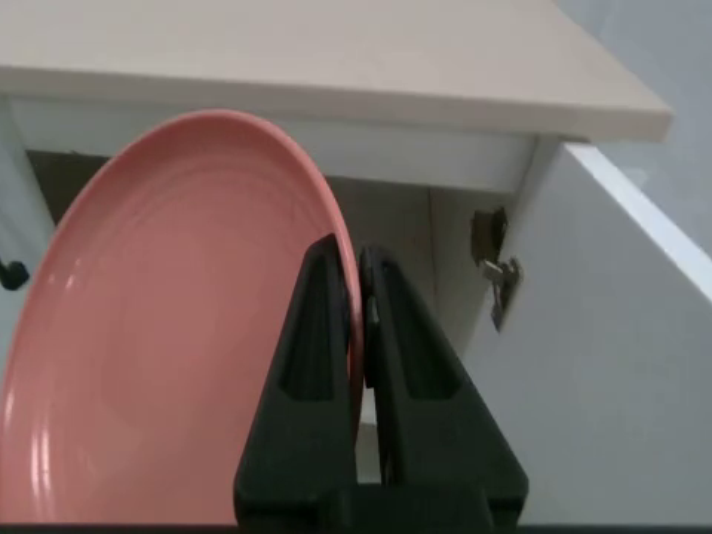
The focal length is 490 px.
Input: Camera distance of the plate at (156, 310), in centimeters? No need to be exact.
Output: 17 cm from the camera.
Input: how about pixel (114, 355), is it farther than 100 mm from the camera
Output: yep
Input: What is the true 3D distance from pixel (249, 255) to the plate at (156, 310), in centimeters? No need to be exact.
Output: ~5 cm
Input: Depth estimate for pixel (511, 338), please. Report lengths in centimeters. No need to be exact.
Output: Pixel (511, 338) sits about 33 cm away.
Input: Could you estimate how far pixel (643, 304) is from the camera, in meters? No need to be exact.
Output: Close to 0.20 m.
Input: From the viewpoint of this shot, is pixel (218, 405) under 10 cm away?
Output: nope
